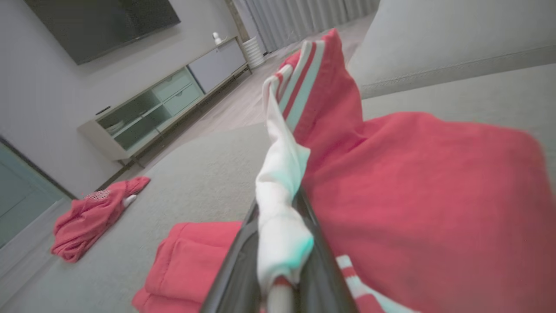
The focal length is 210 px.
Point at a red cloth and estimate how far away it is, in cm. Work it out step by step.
Position in the image: (81, 225)
Opposite edges: (84, 199), (111, 225)
Apparent size = √((111 − 84)² + (225 − 199)²) = 37 px
Real size ≈ 6.1 cm
Distance = focal length × real size / apparent size = 210 × 6.1 / 37 = 34.6 cm
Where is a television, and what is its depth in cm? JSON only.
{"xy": [93, 26], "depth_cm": 167.3}
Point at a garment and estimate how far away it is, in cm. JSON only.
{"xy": [427, 187], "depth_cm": 13.1}
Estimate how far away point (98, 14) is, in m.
1.695
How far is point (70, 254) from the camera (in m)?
0.313
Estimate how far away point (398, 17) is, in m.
0.619
